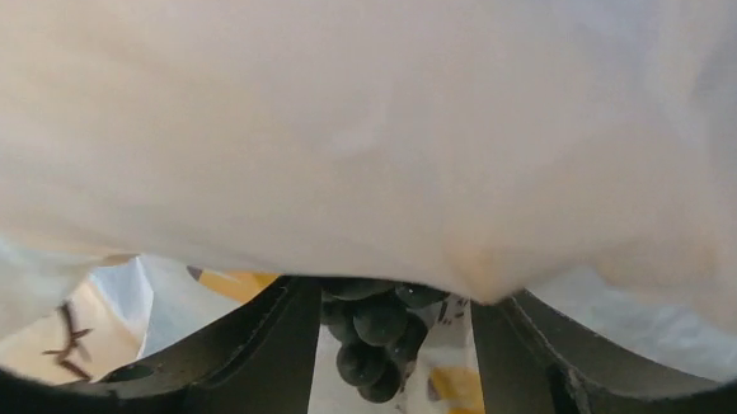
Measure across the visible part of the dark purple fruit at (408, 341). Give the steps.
True span ≈ 1.4 cm
Edges: (395, 362), (422, 321)
Span in pixels = √((422 − 395)² + (362 − 321)²) = 49 px
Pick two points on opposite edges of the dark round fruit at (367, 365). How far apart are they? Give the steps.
True span ≈ 1.4 cm
Edges: (337, 365), (388, 365)
Span in pixels = 388 − 337 = 51 px
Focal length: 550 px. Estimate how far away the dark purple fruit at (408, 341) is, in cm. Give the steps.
Depth = focal length × true span / span in pixels = 550 × 1.4 / 49 = 15.7 cm
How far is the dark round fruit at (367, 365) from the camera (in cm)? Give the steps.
Depth = focal length × true span / span in pixels = 550 × 1.4 / 51 = 15.1 cm
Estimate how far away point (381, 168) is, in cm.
11.6
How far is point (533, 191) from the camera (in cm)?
11.8
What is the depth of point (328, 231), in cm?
12.3
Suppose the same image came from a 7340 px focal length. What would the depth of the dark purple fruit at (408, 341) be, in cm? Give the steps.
Depth = focal length × true span / span in pixels = 7340 × 1.4 / 49 = 209.7 cm
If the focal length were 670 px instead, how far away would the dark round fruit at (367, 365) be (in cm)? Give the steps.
Depth = focal length × true span / span in pixels = 670 × 1.4 / 51 = 18.4 cm
